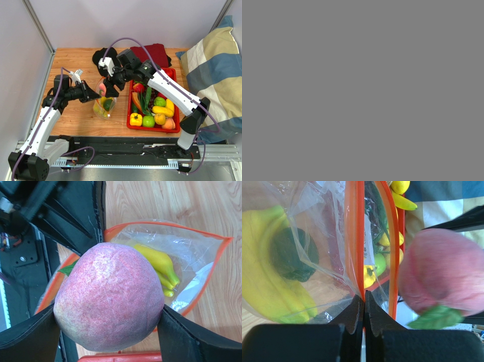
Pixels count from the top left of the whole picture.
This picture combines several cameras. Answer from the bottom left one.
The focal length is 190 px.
<question>Grasp planning: width of the pink-red peach near <109, 298>? Measure in cm. Roughly is fine. Reply in plain English.</question>
<answer>Best guess: 6 centimetres.</answer>
<question>Tell which is farther away: the pink-red peach near <109, 298> or the bag near <187, 238>. Reply in plain English.</question>
<answer>The bag is farther.</answer>
